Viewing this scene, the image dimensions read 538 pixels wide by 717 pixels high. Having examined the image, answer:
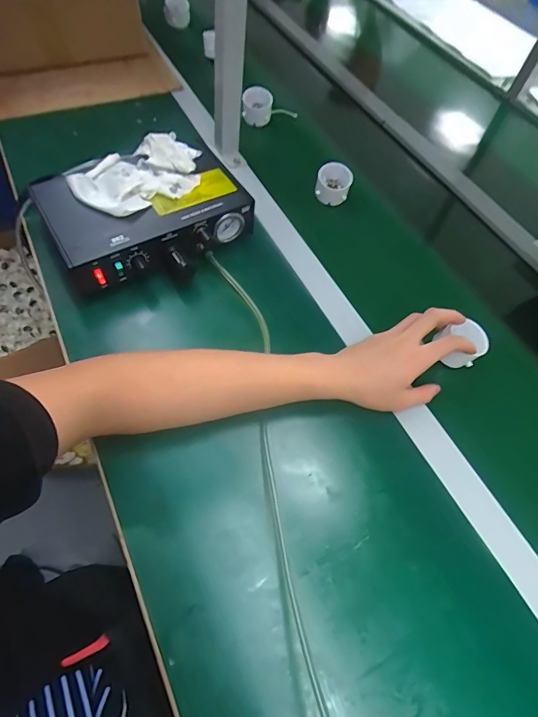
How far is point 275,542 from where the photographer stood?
0.374 metres

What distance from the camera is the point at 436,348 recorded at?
422 mm

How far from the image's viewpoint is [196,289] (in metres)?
0.514

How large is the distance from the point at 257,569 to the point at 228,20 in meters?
0.617

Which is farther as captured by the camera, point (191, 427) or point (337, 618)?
point (191, 427)

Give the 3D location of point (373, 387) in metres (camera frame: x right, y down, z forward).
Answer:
(0.108, 0.030, 0.413)

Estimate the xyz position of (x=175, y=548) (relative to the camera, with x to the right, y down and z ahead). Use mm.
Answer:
(-85, 173, 366)

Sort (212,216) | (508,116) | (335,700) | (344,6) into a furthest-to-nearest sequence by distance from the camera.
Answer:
(344,6) → (508,116) → (212,216) → (335,700)

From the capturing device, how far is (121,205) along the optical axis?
0.490m

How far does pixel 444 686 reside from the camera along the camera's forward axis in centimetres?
32.5

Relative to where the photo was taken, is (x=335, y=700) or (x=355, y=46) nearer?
(x=335, y=700)

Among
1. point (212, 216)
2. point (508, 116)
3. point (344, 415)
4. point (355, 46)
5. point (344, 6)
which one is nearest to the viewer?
point (344, 415)

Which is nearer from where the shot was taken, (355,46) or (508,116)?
(508,116)

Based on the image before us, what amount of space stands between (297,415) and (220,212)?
0.271 meters

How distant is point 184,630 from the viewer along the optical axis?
0.336 metres

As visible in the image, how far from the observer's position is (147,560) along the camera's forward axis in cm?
35.9

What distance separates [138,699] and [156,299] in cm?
41.4

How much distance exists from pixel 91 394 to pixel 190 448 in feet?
0.362

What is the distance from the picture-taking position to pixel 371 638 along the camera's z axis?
0.339 meters

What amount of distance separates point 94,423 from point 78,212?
0.274 meters

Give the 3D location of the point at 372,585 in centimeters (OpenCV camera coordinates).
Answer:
(9.3, 20.3, 35.9)

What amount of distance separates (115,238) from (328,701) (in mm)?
491

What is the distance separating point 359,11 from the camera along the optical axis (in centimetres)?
162.9
